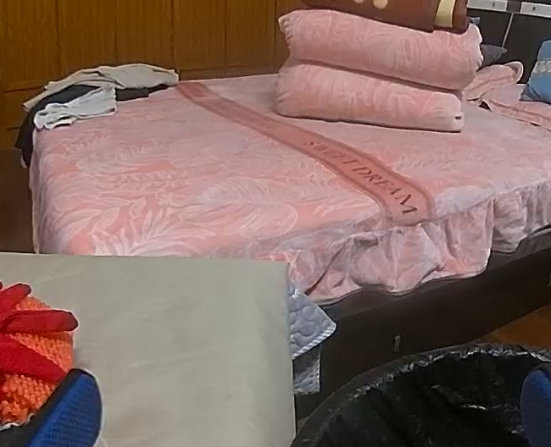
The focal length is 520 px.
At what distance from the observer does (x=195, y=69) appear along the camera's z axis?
11.538ft

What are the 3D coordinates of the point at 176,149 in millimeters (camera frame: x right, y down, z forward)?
(-249, -185, 1286)

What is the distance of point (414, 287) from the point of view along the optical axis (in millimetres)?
1069

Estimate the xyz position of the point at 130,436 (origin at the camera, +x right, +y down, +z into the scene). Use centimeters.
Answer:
(-12.1, 17.3, 38.9)

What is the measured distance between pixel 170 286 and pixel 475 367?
14.03 inches

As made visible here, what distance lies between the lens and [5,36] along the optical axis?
9.233 ft

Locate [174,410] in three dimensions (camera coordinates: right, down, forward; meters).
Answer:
(-0.089, 0.160, 0.423)

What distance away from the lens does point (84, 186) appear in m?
1.043

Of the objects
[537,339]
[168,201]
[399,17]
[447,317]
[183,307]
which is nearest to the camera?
[183,307]

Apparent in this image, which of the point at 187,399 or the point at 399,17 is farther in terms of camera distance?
the point at 399,17

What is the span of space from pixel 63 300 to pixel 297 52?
1214mm

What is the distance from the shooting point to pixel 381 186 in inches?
43.39

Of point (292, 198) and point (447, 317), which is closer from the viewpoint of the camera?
point (292, 198)

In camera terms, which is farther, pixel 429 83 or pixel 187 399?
pixel 429 83

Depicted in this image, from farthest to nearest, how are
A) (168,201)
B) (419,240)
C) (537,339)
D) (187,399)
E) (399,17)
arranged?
(399,17) → (537,339) → (419,240) → (168,201) → (187,399)

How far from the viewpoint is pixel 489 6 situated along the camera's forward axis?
89.58 inches

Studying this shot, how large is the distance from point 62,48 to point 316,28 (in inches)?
86.91

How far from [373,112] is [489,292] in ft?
2.078

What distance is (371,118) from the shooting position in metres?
1.527

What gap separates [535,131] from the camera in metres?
1.581

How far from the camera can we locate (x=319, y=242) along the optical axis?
0.972 meters

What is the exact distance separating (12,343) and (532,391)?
0.351 meters

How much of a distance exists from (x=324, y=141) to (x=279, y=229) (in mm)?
505
